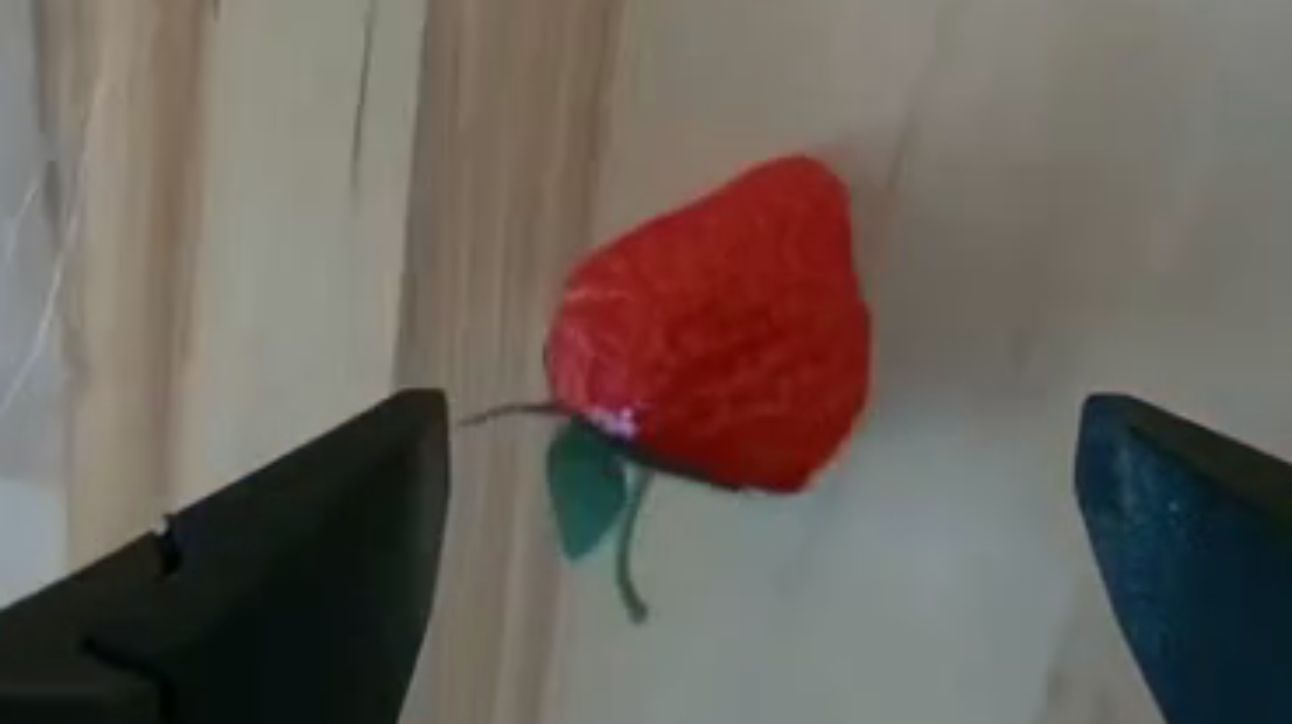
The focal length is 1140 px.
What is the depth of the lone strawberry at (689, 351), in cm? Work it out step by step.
Actual span ≈ 3.0 cm
Edges: (604, 247), (800, 485)
Span in the image = √((800 − 604)² + (485 − 247)²) = 308 px
Depth = focal length × actual span ÷ span in the image = 1140 × 3.0 ÷ 308 = 11.1 cm
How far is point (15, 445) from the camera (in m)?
0.15
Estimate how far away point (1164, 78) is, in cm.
11.9
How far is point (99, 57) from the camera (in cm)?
13.3
